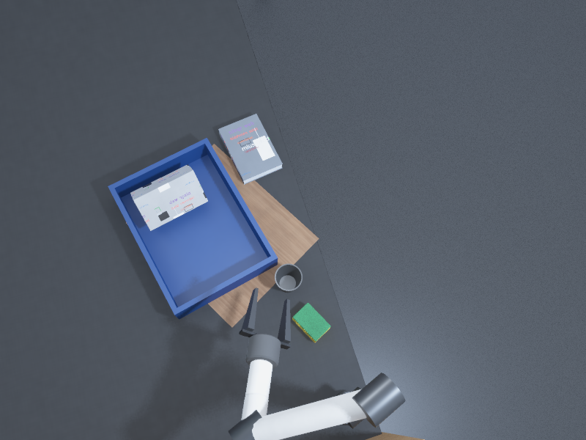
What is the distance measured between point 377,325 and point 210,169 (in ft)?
3.719

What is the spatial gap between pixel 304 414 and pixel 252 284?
542 millimetres

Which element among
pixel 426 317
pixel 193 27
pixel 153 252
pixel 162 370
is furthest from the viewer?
pixel 426 317

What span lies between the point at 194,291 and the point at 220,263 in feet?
0.337

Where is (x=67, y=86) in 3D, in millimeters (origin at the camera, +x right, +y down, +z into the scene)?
(-679, -400, 1707)

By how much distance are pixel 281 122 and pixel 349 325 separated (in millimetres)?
997

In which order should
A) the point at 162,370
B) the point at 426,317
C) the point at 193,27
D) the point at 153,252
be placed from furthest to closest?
the point at 426,317, the point at 193,27, the point at 153,252, the point at 162,370

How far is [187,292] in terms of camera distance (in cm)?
152.0

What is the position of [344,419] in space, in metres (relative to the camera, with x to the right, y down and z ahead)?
(0.092, 0.354, 1.007)

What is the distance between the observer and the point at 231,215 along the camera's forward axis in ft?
5.230

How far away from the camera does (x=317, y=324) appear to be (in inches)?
57.93

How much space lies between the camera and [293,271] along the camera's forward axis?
1513 millimetres

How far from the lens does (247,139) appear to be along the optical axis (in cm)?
164.3

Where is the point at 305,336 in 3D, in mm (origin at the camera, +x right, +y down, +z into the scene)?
(32, 307, 1499)

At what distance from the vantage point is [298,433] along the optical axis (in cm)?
105.8

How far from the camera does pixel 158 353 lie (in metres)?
1.469

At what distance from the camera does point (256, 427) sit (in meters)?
1.096

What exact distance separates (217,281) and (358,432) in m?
0.530

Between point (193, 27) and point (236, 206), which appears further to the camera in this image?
point (193, 27)

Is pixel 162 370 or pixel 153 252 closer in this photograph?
pixel 162 370

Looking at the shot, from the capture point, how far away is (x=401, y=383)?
232.6 centimetres

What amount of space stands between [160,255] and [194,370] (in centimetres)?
32.3
